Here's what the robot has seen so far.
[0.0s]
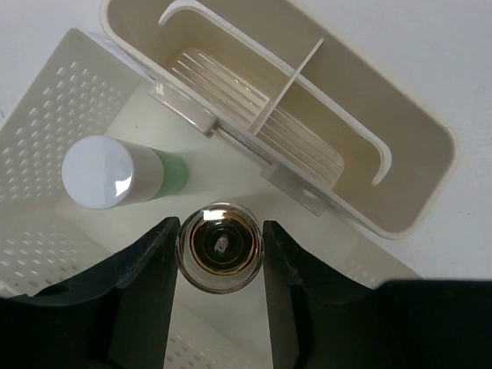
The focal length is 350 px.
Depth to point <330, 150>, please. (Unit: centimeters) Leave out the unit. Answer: 20.7
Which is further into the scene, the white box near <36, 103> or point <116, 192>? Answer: white box near <36, 103>
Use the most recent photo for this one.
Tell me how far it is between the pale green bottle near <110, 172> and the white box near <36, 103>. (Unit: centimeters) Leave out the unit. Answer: 6.7
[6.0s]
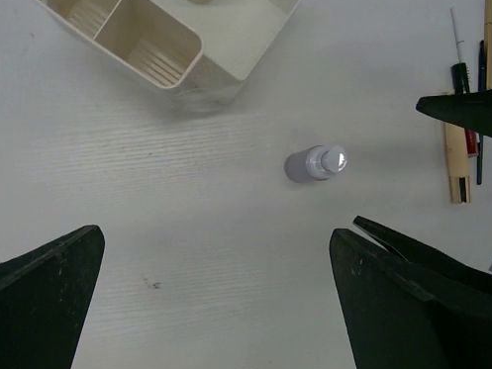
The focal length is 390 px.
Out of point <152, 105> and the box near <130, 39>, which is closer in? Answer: box near <130, 39>
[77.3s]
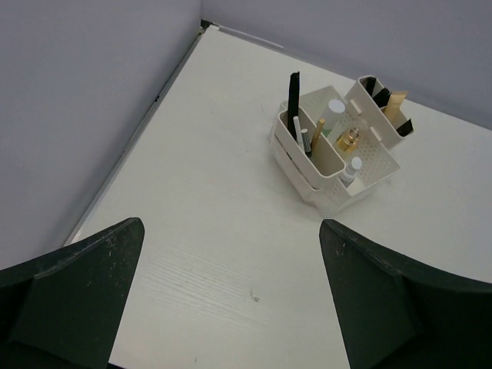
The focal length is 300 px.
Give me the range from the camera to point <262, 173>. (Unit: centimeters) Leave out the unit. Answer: 55.9
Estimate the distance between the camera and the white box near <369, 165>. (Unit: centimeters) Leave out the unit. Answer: 54.2
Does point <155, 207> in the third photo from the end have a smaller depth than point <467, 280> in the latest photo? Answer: no
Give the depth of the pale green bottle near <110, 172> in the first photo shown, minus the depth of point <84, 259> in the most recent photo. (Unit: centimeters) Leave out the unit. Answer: 3.6
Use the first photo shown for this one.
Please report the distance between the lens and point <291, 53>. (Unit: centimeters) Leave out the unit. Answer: 13.6
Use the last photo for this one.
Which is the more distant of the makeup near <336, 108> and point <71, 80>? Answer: makeup near <336, 108>
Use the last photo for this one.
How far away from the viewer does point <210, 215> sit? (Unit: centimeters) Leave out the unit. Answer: 50.7
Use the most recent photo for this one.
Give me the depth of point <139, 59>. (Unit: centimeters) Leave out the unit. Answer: 54.0
